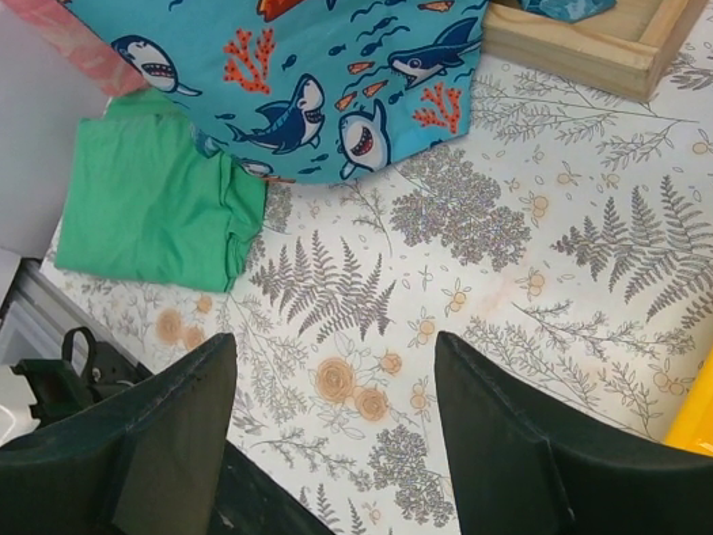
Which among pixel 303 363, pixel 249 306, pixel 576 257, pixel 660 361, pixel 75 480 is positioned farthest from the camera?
pixel 249 306

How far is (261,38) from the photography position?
329 mm

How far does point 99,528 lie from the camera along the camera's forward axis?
0.064 metres

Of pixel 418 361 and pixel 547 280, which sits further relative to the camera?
pixel 418 361

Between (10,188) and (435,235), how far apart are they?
21.58 inches

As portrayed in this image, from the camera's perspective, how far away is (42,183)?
2.253 ft

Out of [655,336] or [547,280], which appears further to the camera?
[547,280]

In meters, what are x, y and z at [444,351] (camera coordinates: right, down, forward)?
(0.023, 0.021, 0.137)

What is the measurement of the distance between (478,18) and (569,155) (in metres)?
0.122

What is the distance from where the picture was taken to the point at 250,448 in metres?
0.509

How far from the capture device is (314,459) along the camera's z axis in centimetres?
47.5

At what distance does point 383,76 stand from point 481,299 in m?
0.190

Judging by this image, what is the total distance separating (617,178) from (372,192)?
19.7cm

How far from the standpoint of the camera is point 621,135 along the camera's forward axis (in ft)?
1.294

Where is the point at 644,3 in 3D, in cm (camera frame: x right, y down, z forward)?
(20.9, -19.2, 39.3)

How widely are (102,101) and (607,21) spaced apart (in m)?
0.600

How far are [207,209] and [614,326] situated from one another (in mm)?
385

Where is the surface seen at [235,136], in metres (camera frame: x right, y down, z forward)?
(-0.086, -0.093, 0.378)

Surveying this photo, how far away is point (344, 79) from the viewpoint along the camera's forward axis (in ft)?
1.287

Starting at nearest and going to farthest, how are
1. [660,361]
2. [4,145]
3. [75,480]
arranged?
1. [75,480]
2. [660,361]
3. [4,145]

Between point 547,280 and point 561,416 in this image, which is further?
point 547,280

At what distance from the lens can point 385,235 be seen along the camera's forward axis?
47.2cm

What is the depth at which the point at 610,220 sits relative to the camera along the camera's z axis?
1.279 ft
